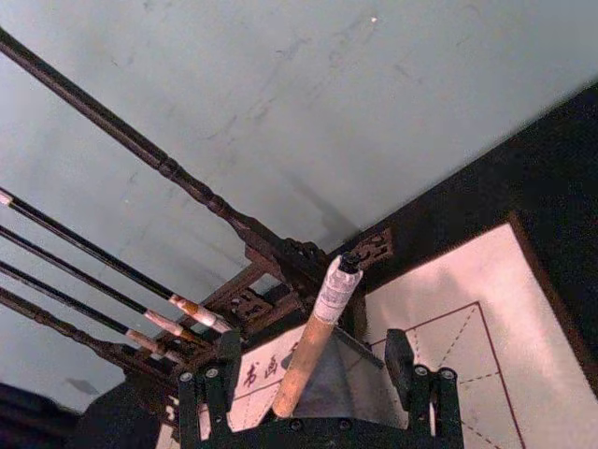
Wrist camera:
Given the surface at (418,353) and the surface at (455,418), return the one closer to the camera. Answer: The surface at (455,418).
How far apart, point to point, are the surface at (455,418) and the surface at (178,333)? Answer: 28.2 cm.
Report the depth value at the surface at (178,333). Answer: 34.6 cm.
